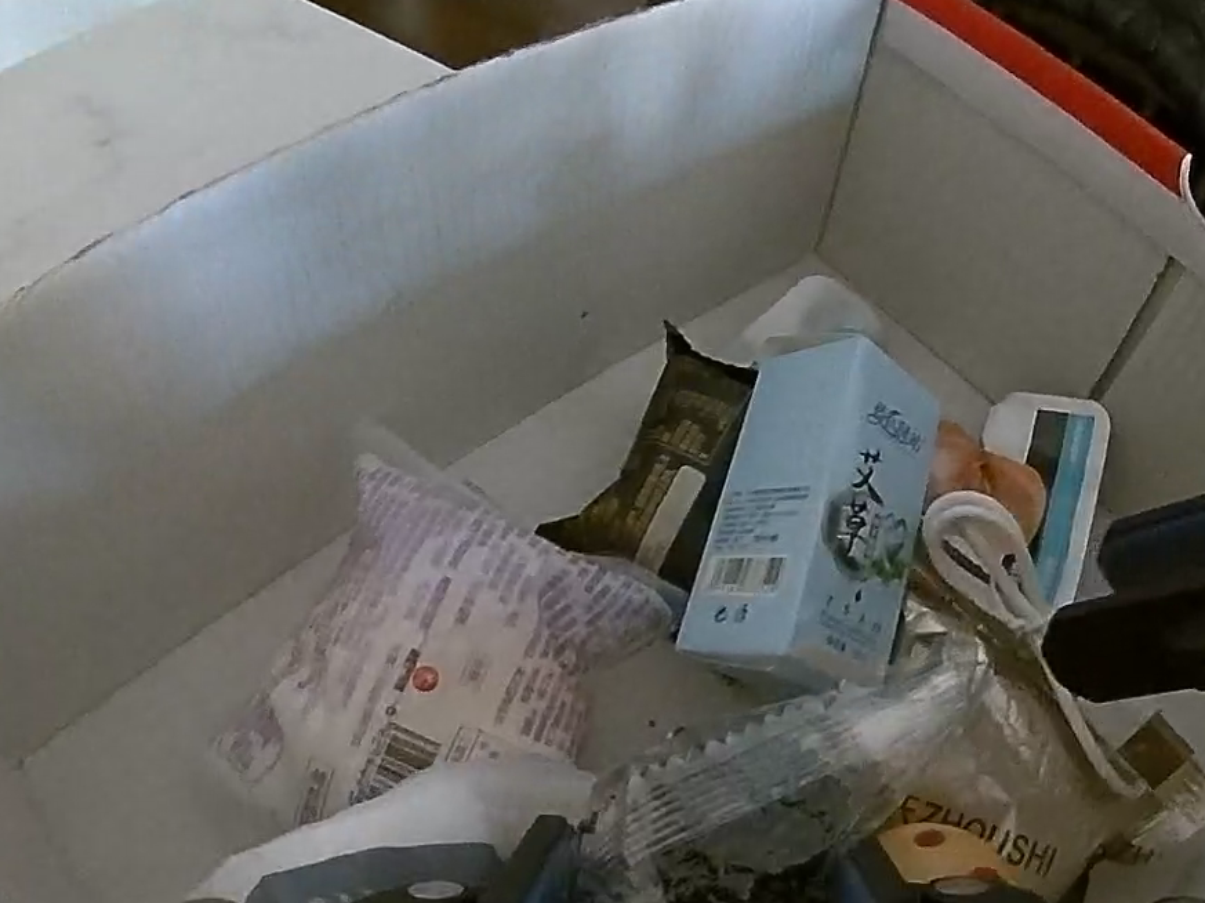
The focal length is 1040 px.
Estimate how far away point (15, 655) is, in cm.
17.9
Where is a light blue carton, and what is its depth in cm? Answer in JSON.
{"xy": [813, 537], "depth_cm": 19.1}
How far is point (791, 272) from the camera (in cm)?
30.6
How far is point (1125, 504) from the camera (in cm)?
27.1
